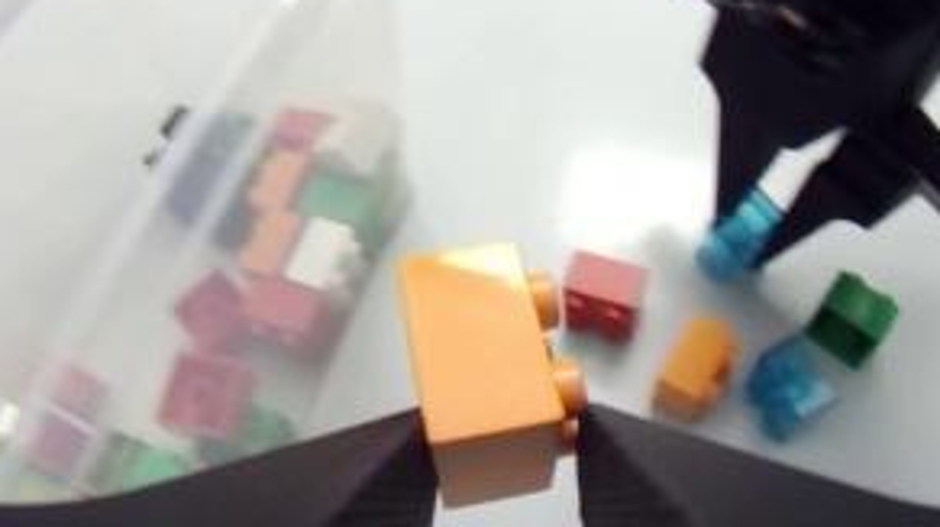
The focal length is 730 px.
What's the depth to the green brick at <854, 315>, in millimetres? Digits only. 267
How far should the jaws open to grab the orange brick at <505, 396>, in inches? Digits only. 0.7
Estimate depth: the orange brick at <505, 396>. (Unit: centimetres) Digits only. 9.6
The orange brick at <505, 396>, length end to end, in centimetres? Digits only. 3.7
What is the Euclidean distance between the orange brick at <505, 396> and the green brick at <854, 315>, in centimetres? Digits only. 22.1
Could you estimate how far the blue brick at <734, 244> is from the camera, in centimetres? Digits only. 29.9
